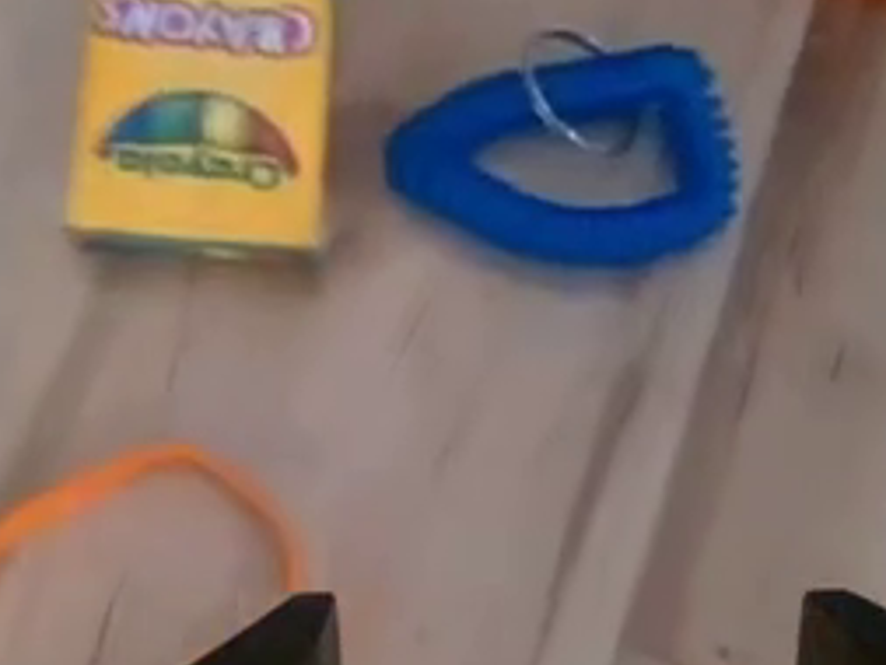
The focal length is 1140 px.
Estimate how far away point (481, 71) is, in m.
0.20
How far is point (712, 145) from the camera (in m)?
0.19
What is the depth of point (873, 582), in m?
0.18
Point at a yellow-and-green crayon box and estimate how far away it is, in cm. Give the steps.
Pixel: (201, 120)
Edges: (91, 17), (329, 34)
Apparent span = sqrt((329 - 91)^2 + (34 - 17)^2) = 239 px
Actual span ≈ 3.6 cm
Depth = focal length * actual span / apparent span = 1140 * 3.6 / 239 = 17.2 cm
